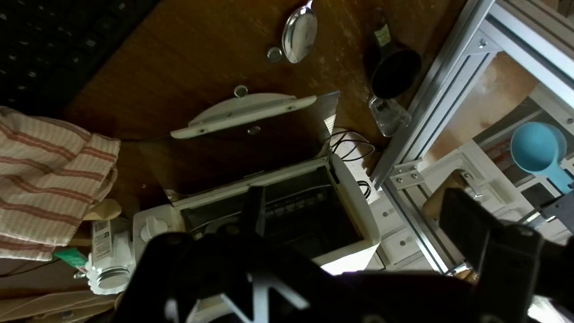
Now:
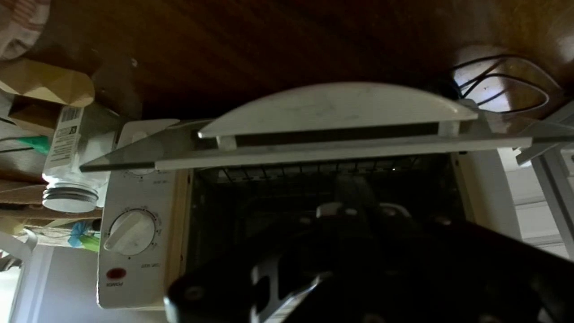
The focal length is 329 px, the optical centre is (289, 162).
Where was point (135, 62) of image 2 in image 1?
[144, 185]
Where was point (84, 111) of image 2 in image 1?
[110, 221]
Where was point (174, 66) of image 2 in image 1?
[166, 180]
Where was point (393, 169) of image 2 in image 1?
[307, 204]
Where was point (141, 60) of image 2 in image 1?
[147, 183]
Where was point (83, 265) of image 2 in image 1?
out of view
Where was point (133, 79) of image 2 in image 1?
[141, 193]
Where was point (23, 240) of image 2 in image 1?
out of view
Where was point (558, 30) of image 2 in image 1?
[359, 119]
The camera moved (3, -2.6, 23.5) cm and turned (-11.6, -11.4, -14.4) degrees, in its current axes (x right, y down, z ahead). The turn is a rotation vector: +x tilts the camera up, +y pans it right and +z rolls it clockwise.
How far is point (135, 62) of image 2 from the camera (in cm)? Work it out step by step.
Match in image 1: (144, 185)
Lens distortion: small
With the camera's turn undone = (144, 185) rotated by (11.6, 11.4, 14.4) degrees = (222, 92)
Shift in x = 222 − 135 = 87 px
Pixels from centre = 222 − 289 = -67 px
Depth = (focal length × move right − pixels from centre × move ahead) / shift = (329 × 3 − (-67) × 23.5) / 87 = (987 − (-1574.5)) / 87 = 2561.5 / 87 = 29.4 cm
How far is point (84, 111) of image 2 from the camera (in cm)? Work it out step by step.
Match in image 1: (110, 221)
Lens distortion: small
With the camera's turn undone = (110, 221) rotated by (11.6, 11.4, 14.4) degrees = (187, 118)
Shift in x = 187 − 84 = 103 px
Pixels from centre = 187 − 289 = -102 px
Depth = (focal length × move right − pixels from centre × move ahead) / shift = (329 × 3 − (-102) × 23.5) / 103 = (987 − (-2397)) / 103 = 3384 / 103 = 32.9 cm
